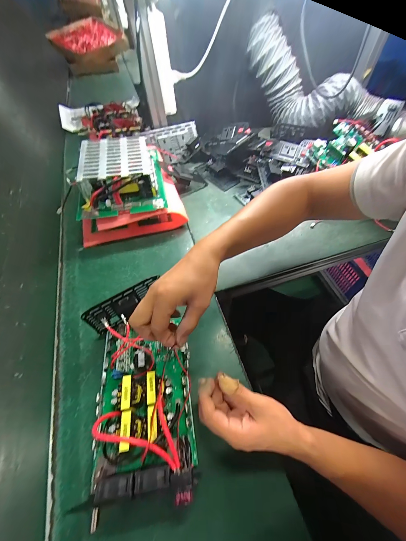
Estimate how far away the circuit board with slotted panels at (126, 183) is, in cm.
47.1
